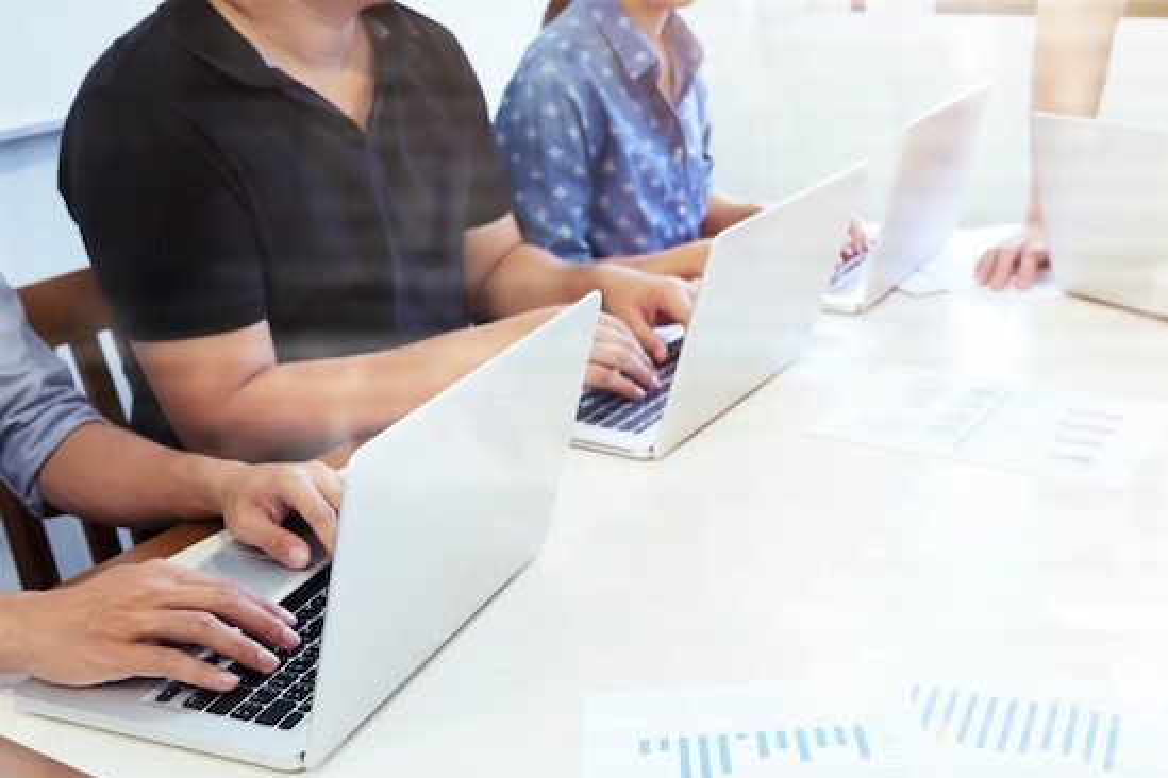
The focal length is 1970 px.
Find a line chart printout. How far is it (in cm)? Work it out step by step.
Pixel: (1003, 426)
Opposite edges: (828, 409), (1156, 443)
Size in the image = sqrt((1156 - 828)^2 + (443 - 409)^2) = 330 px
Real size ≈ 25.7 cm
Depth = focal length * real size / size in the image = 1970 * 25.7 / 330 = 153.4 cm
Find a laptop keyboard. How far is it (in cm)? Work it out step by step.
Pixel: (258, 687)
Opposite edges: (181, 711), (326, 602)
Size in the image = sqrt((326 - 181)^2 + (711 - 602)^2) = 181 px
Real size ≈ 10.9 cm
Depth = focal length * real size / size in the image = 1970 * 10.9 / 181 = 118.6 cm
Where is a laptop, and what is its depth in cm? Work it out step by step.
Pixel: (386, 562)
Opposite edges: (177, 745), (598, 307)
Size in the image = sqrt((598 - 177)^2 + (745 - 307)^2) = 608 px
Real size ≈ 36.1 cm
Depth = focal length * real size / size in the image = 1970 * 36.1 / 608 = 117.0 cm
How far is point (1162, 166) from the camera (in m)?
1.674
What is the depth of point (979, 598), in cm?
127.9
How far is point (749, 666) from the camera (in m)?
1.214
